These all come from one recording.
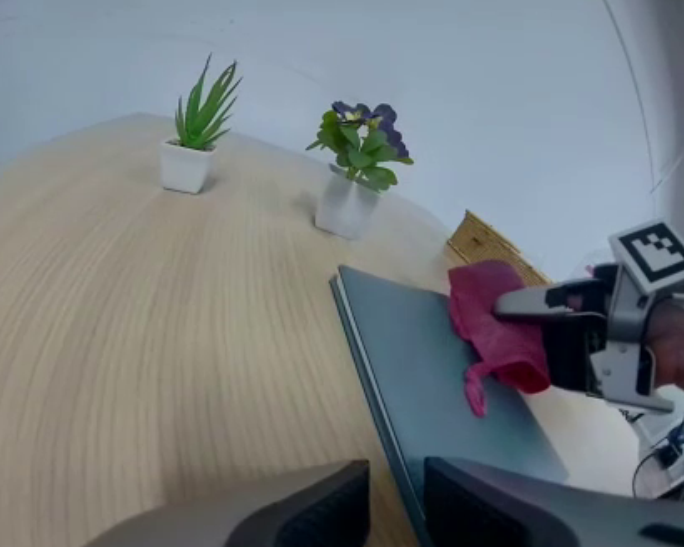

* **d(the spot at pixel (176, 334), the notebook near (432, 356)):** 17 centimetres
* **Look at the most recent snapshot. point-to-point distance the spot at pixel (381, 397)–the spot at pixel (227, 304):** 11 centimetres
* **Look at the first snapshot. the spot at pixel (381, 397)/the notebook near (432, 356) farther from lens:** the notebook near (432, 356)
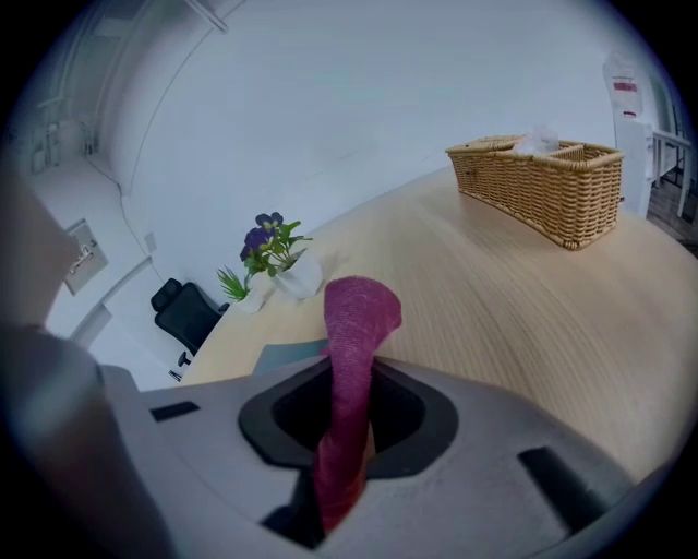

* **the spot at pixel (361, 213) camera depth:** 58 centimetres
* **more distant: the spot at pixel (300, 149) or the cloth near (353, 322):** the spot at pixel (300, 149)
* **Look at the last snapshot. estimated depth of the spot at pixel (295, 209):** 81 centimetres
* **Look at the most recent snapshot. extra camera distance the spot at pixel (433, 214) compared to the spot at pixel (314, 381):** 23 centimetres
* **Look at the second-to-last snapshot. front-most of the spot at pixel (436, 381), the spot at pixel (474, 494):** the spot at pixel (474, 494)
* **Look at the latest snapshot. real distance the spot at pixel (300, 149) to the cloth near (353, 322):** 84 centimetres
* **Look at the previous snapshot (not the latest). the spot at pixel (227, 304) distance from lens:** 16 centimetres
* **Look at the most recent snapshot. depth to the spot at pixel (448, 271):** 18 centimetres
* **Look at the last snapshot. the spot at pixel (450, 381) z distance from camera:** 6 centimetres
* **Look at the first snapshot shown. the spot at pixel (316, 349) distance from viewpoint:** 15 centimetres
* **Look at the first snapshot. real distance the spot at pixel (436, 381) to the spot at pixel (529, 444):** 8 centimetres
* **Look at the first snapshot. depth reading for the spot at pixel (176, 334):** 13 centimetres
